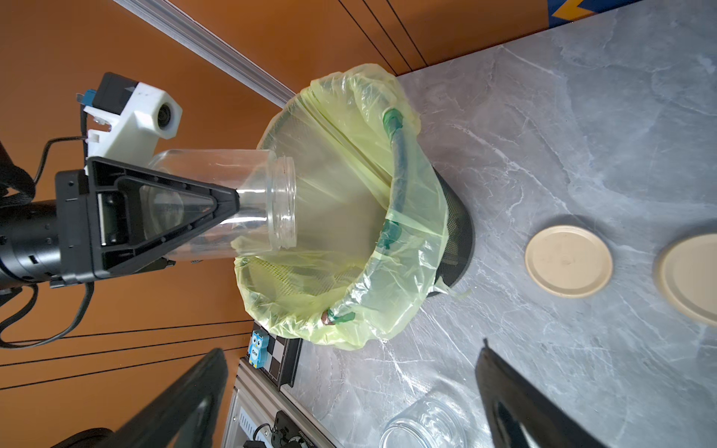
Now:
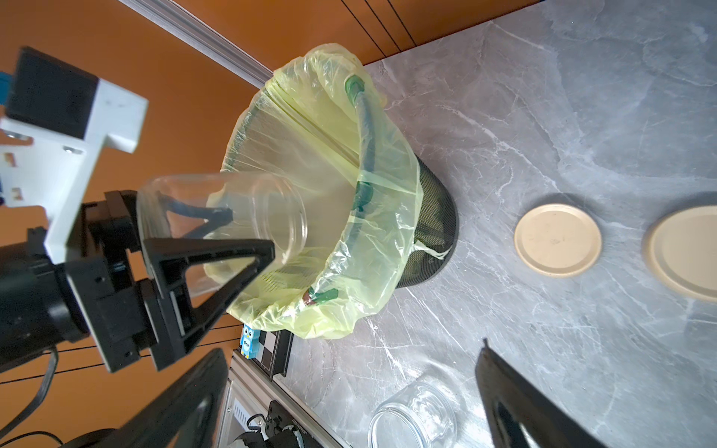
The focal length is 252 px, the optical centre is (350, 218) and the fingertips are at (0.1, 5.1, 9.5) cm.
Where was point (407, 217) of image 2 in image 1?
[430, 256]
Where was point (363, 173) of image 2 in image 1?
[393, 212]
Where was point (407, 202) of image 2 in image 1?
[431, 242]
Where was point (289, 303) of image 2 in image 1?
[307, 319]
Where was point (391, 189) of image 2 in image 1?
[418, 230]
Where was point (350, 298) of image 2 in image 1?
[366, 321]
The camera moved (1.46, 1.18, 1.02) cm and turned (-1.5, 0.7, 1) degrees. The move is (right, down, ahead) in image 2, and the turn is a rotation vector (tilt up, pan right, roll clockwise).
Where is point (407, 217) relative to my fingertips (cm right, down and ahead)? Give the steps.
Match in image 1: (430, 256)
Lens distortion: small, but non-square pixels can throw off triangulation
Estimated depth ≈ 17.2 cm
Right of the camera = (x - centre x) · depth / focal length = (407 - 350) · 17.2 / 252 = 3.9 cm
Down from the camera = (y - centre y) · depth / focal length = (217 - 218) · 17.2 / 252 = -0.1 cm
From the fingertips = (right, down, depth) - fingertips = (3.9, -0.1, 17.2) - (0.1, 5.1, 9.5) = (3.8, -5.2, 7.7) cm
Is that point where the fingertips would close? no
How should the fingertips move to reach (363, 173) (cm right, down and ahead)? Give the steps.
Match in image 1: (393, 212)
Lens distortion: small, but non-square pixels can throw off triangulation
Estimated depth ≈ 16.3 cm
Right of the camera ≈ 0.8 cm
Down from the camera ≈ -2.7 cm
From the fingertips = (right, down, depth) - fingertips = (0.8, -2.7, 16.3) - (0.1, 5.1, 9.5) = (0.7, -7.8, 6.8) cm
Is that point where the fingertips would close? no
